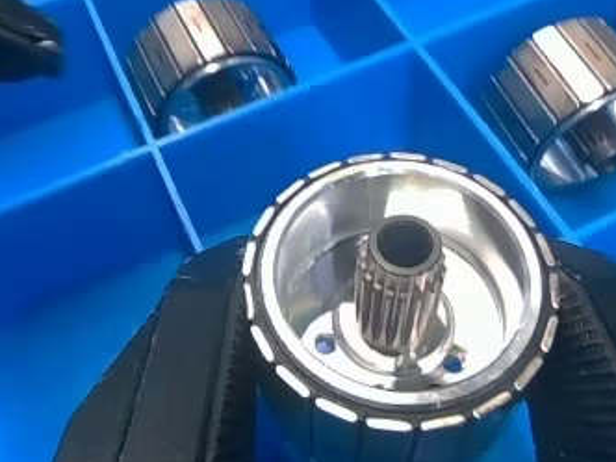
Tell me which of the metal roller at (397,307) and point (546,80) is more distant from the lens. Point (546,80).
Give the depth of point (199,164) relative to the camera. Don't use digits. One hundred thirty-two millimetres.
I'm trying to figure out if point (10,245) or point (561,418) is closer to the camera. Which? Point (561,418).
From this vantage point, how far off is point (308,275)? Don't use digits. Ninety-one millimetres.
i need the depth for point (136,75)
Don't use digits. One hundred fifty-one millimetres.
Based on this photo, what's the distance between the metal roller at (397,307) and point (199,164)? Don't use digits. Sixty-four millimetres.
Give me the depth of point (84,182). Don't use digits. One hundred twenty millimetres.
How far is it from point (561,418) over to point (136,75)? Don't use digits. One hundred eight millimetres.
